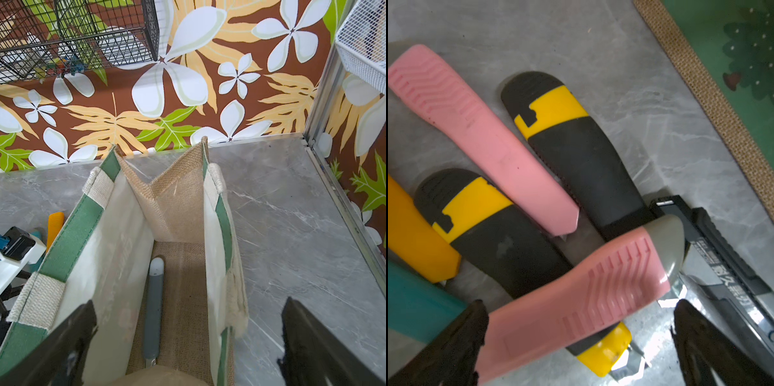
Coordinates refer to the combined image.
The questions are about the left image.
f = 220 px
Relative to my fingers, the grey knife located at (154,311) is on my left.
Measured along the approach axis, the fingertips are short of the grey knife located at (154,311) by 181 millimeters.
